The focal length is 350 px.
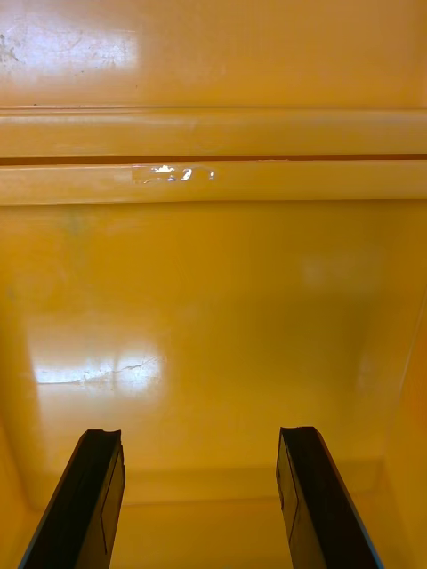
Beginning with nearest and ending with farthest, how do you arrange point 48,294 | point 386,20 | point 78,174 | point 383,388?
point 78,174
point 386,20
point 48,294
point 383,388

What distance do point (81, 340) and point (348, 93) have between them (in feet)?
0.713

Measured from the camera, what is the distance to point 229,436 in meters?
0.273

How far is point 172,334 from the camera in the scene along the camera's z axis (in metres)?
0.235

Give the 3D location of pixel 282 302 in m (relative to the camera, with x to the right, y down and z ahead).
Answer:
(0.051, 0.018, 0.228)

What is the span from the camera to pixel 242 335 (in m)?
0.237

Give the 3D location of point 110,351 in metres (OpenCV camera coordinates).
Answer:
(-0.064, 0.052, 0.238)

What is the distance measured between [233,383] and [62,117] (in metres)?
0.199

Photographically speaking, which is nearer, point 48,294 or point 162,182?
point 162,182

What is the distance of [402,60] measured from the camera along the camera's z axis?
0.178 metres

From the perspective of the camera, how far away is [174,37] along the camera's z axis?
170mm

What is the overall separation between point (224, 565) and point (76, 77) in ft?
1.148

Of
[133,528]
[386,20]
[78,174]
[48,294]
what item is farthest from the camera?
[133,528]

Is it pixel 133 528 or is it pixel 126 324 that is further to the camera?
pixel 133 528

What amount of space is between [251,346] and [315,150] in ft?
0.477

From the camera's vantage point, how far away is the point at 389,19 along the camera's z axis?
170 mm

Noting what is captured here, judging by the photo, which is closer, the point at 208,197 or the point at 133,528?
the point at 208,197

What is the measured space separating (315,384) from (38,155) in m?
0.228

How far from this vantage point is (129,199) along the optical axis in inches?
5.37

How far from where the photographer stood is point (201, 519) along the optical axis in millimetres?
294

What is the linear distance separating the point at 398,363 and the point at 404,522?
125 millimetres

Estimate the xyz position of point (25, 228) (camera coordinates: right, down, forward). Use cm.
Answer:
(-10.5, -2.8, 20.4)

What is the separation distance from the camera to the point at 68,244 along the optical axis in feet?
0.684
